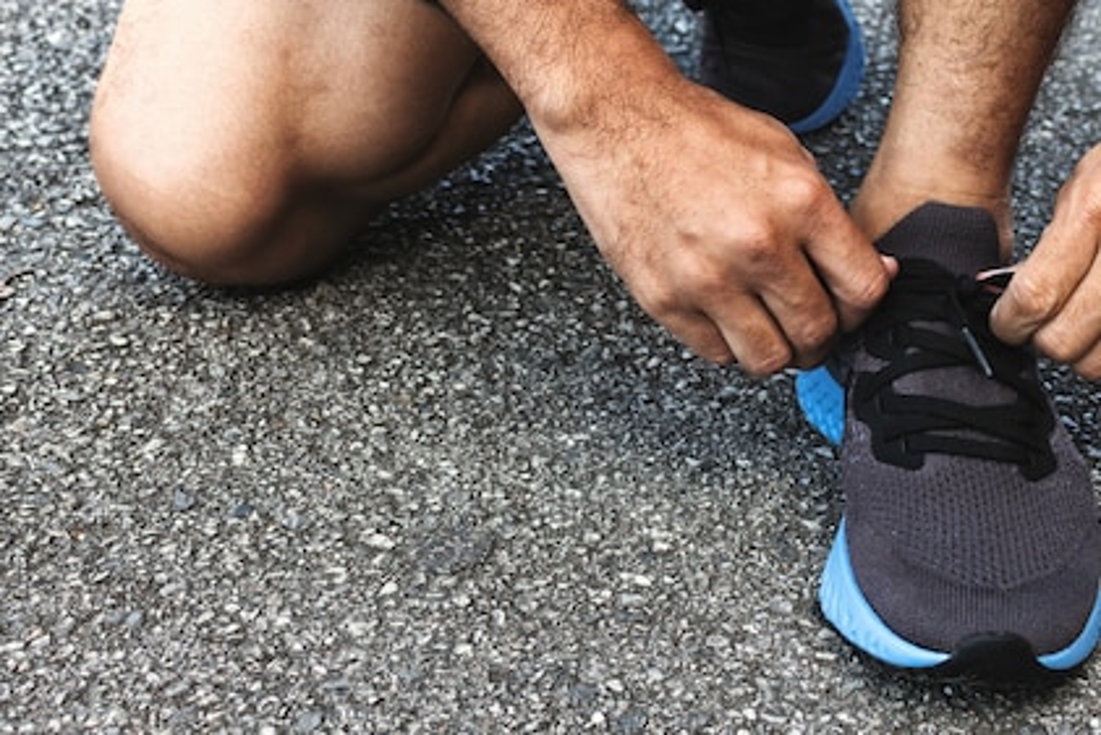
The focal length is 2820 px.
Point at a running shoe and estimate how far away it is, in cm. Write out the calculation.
Position in the image: (955, 477)
Edges: (908, 215), (992, 681)
Size in the image = √((992 - 908)² + (681 - 215)²) = 474 px
True size ≈ 19.0 cm
Distance from the camera = focal length × true size / size in the image = 2820 × 19.0 / 474 = 113.0 cm
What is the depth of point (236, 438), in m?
1.214
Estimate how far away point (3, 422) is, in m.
1.213
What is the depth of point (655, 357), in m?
1.294
